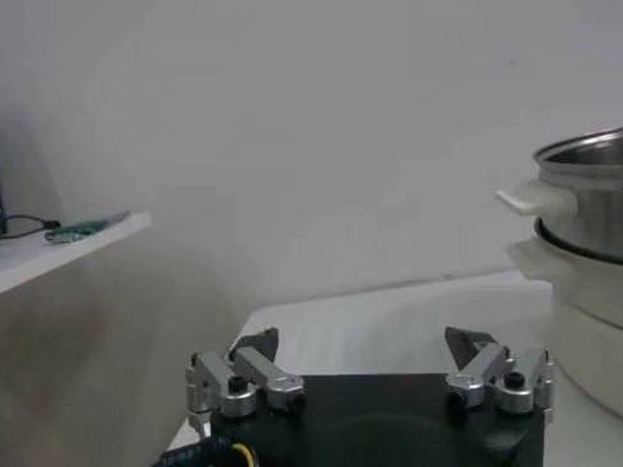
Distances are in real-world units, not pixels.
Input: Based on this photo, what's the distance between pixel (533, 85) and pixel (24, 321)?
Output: ~102 centimeters
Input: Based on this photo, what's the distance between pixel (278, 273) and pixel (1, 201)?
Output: ~47 centimeters
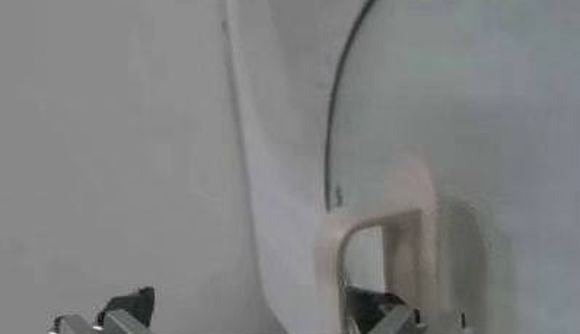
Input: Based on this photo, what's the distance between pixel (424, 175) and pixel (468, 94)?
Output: ~5 centimeters
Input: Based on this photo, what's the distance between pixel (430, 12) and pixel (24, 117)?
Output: ~47 centimeters
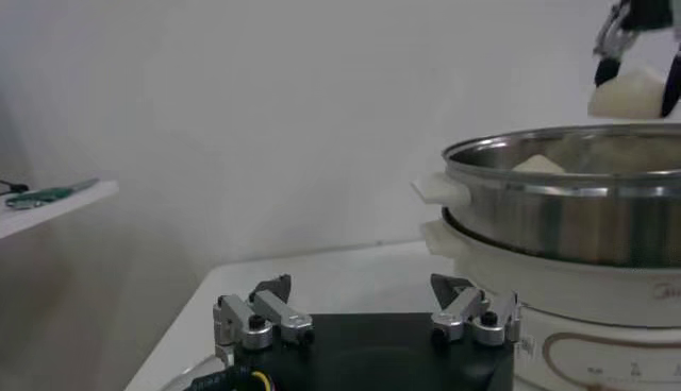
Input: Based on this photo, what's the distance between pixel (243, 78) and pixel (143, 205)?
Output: ~33 centimeters
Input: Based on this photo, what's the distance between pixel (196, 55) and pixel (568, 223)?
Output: ~64 centimeters
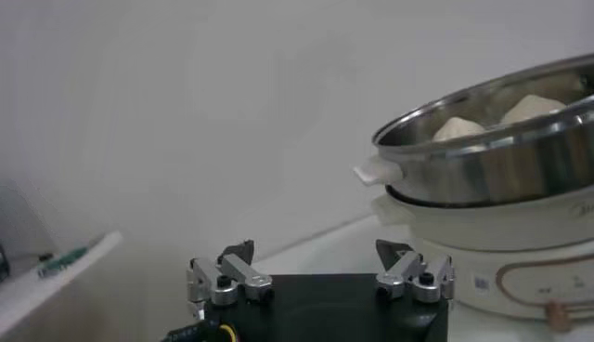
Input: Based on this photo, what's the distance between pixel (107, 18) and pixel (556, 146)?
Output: ~78 centimeters
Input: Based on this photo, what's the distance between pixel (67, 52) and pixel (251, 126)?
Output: ~42 centimeters
